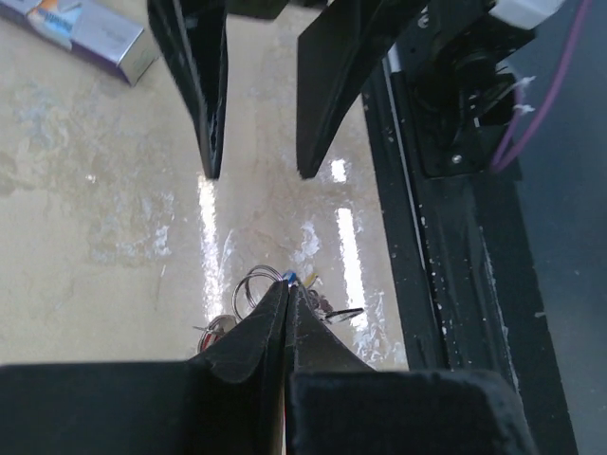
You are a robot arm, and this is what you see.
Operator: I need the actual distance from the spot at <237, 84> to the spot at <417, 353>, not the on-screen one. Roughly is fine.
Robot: 0.34 metres
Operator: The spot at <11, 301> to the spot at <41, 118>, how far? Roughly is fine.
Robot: 0.19 metres
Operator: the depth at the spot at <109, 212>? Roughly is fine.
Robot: 0.36 metres
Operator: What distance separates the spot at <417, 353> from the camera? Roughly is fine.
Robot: 0.37 metres
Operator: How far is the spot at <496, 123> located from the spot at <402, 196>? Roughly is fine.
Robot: 0.14 metres
